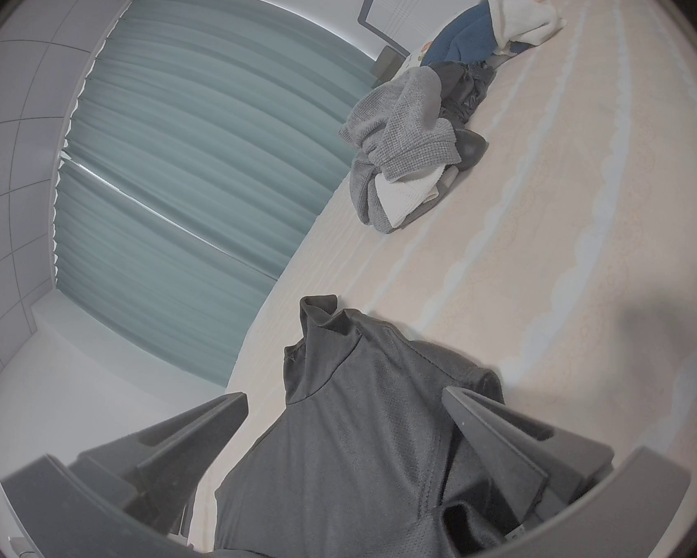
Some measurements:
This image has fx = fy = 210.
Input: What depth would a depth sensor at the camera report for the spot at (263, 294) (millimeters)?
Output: 1682 millimeters
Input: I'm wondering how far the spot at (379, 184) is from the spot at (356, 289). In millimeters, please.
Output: 143 millimeters
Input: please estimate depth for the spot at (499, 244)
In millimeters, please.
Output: 132 millimeters
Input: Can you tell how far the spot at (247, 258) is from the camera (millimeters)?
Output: 1516 millimeters
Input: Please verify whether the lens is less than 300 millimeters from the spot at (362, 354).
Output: yes
